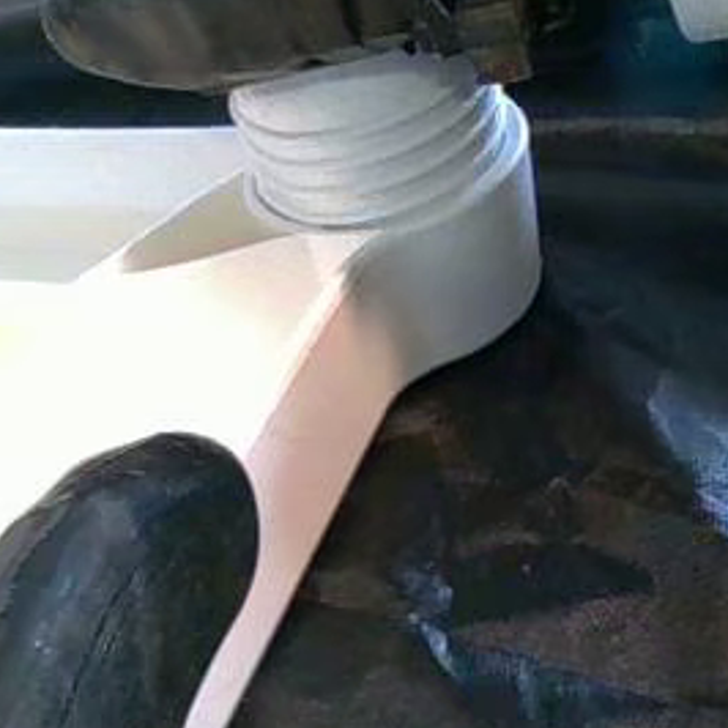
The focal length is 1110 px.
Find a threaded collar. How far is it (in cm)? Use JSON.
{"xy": [373, 165], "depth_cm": 18.3}
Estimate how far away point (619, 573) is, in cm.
16.7
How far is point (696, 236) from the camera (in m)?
0.22
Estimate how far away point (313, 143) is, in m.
0.18
